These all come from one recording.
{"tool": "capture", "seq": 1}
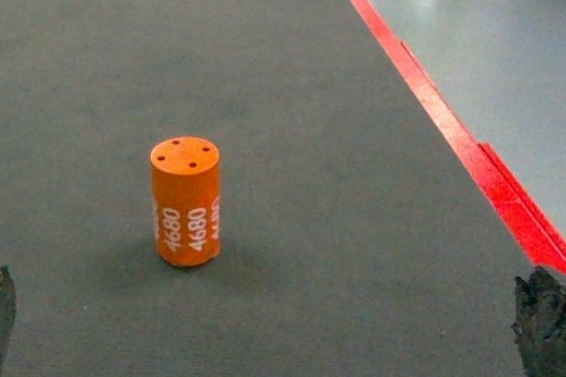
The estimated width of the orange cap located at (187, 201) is 42 mm.
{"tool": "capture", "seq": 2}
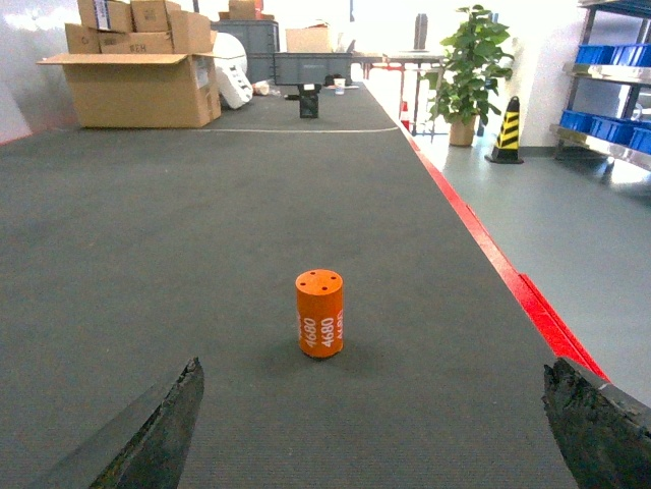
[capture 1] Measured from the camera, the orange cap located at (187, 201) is 374 mm away.
